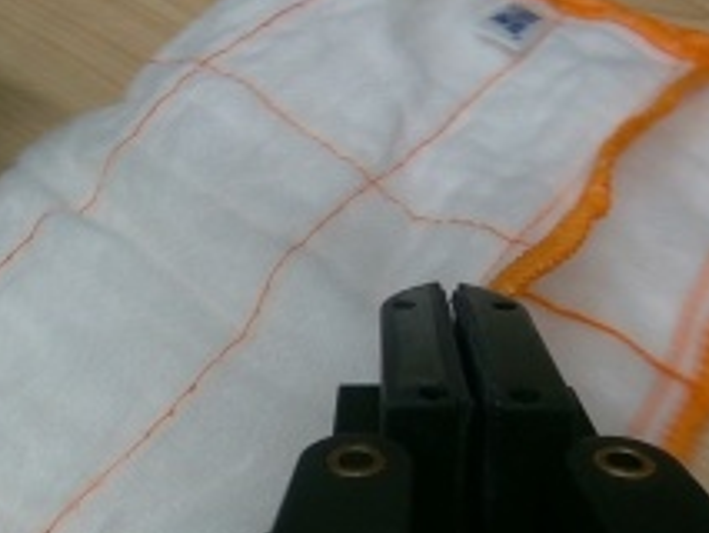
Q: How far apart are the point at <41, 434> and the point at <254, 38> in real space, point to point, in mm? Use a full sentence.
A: The Euclidean distance from the point at <41, 434> to the point at <254, 38> measures 121 millimetres.
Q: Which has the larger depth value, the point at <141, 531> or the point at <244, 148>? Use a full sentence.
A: For the point at <141, 531> versus the point at <244, 148>, the deeper object is the point at <244, 148>.
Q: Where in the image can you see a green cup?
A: I can't spot any green cup.
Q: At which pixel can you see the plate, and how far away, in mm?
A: I don't see a plate.
